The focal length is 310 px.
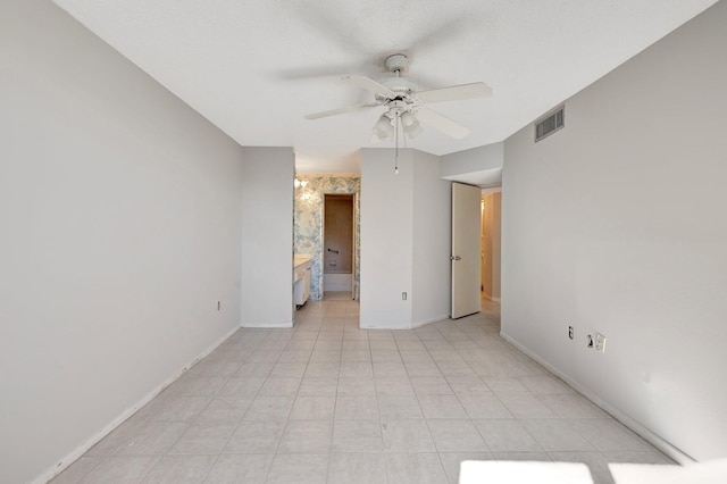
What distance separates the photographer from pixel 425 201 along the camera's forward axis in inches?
171

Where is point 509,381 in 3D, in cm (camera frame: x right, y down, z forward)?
(126, 120, 267)

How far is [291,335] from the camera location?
3871 mm

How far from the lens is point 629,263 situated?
2.02 metres

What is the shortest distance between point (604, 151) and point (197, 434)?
333cm

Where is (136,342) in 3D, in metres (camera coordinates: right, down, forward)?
(-1.60, 0.71, 2.19)

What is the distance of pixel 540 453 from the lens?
1767 millimetres

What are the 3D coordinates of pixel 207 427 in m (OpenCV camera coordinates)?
(-1.00, 1.19, 1.99)

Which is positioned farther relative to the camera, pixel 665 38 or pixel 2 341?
pixel 665 38

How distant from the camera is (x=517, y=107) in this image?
2.79 meters

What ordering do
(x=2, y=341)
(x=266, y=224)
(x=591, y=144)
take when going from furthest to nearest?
(x=266, y=224)
(x=591, y=144)
(x=2, y=341)

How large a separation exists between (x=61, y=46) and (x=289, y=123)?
1.81 meters

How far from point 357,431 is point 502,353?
2.01 m

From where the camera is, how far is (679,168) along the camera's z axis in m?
1.70

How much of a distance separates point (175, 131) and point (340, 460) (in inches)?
109

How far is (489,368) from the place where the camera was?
2926 millimetres

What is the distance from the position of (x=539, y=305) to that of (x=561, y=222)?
0.86 meters

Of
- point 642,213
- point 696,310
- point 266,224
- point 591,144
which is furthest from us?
point 266,224

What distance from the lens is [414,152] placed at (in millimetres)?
4180

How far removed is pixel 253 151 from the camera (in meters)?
4.15

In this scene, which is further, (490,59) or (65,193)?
(490,59)

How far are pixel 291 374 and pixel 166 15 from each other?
106 inches

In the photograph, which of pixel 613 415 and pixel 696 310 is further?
pixel 613 415
